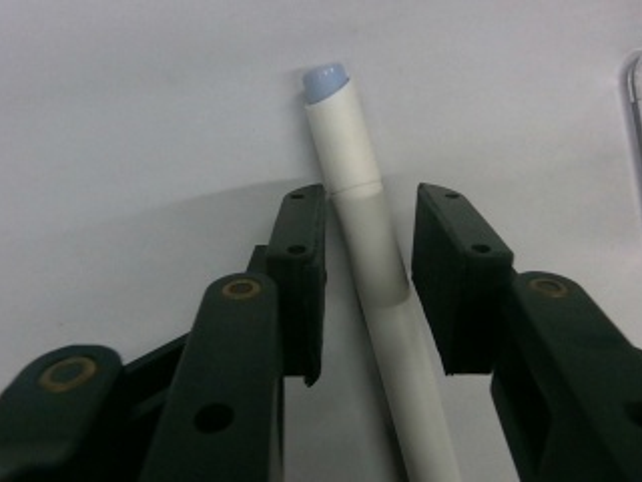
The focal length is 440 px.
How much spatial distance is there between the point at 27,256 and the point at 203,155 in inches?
1.87

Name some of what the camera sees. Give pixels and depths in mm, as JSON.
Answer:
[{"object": "white marker", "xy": [370, 242], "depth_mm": 97}]

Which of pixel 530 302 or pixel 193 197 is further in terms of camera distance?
pixel 193 197

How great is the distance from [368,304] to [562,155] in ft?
0.236

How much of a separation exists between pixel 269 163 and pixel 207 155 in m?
0.015

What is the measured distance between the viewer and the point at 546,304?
6.6 centimetres

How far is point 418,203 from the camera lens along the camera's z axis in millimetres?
96

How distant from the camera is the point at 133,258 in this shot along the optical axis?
4.25 inches

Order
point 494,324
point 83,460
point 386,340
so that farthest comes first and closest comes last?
point 386,340 > point 494,324 > point 83,460

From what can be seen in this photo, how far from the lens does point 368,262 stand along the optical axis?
0.322 ft

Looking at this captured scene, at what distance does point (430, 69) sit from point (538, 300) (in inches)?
2.87

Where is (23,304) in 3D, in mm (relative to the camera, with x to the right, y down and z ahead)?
(-70, 15, 106)

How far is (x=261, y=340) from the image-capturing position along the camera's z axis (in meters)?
0.062

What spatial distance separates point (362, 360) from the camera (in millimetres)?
115

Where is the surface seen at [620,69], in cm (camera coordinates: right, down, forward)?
(8.7, -5.0, 12.1)

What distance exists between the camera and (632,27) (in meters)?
0.121

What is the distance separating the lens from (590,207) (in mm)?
121

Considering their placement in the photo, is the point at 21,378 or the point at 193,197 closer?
the point at 21,378
